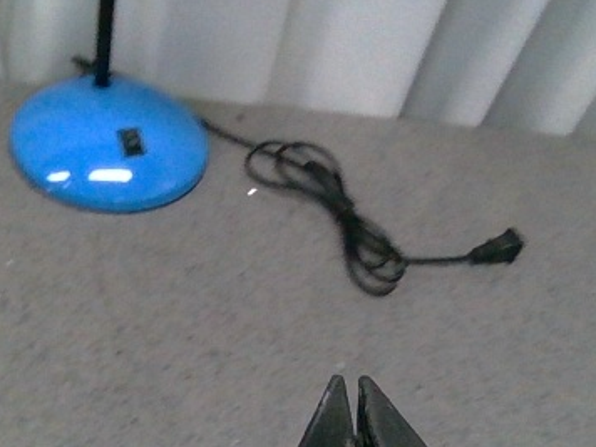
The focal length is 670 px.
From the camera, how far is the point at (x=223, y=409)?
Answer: approximately 0.360 meters
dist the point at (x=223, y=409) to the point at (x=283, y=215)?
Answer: approximately 0.166 meters
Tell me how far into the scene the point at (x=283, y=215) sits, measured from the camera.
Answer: approximately 0.483 meters
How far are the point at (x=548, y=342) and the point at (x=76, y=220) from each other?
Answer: approximately 0.329 meters
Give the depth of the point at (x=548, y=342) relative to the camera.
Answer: approximately 0.461 meters
